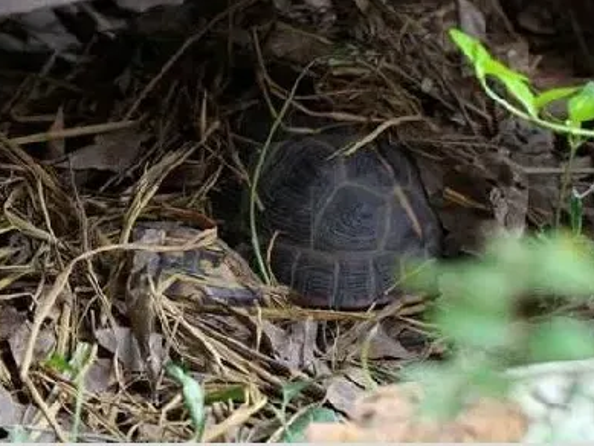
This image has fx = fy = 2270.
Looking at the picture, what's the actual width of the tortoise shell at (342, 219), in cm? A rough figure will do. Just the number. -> 13
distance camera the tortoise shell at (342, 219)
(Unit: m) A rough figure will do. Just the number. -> 1.61
